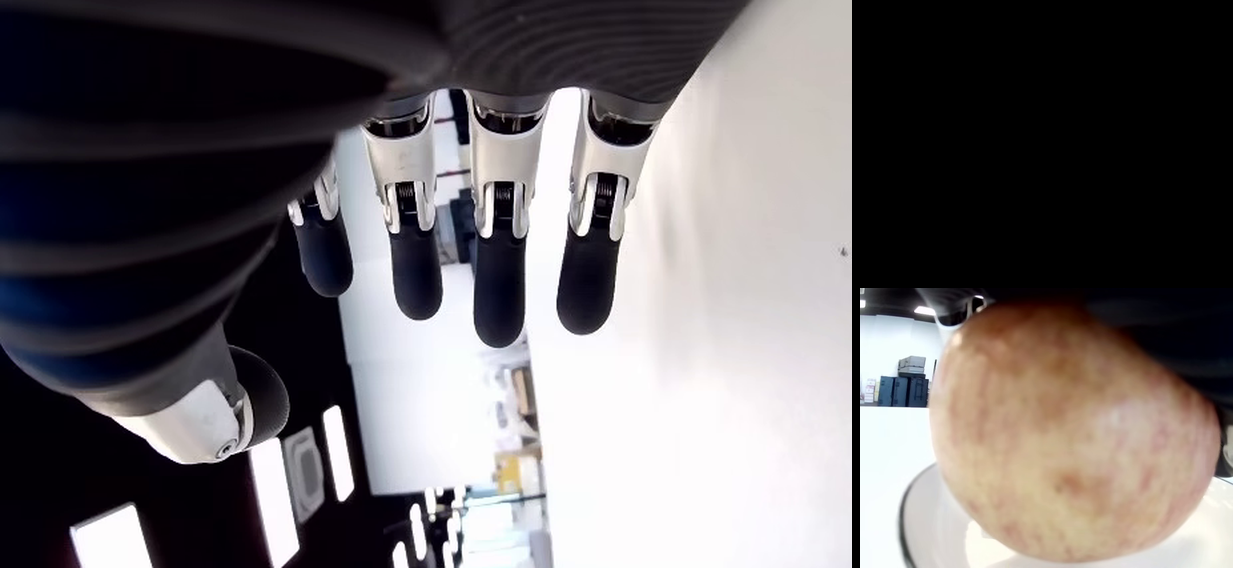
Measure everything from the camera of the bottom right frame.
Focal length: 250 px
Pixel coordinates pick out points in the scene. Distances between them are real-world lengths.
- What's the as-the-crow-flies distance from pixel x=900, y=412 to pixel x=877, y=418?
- Approx. 101 mm
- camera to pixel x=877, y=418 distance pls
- Approx. 395 mm
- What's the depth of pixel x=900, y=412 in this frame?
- Approx. 495 mm
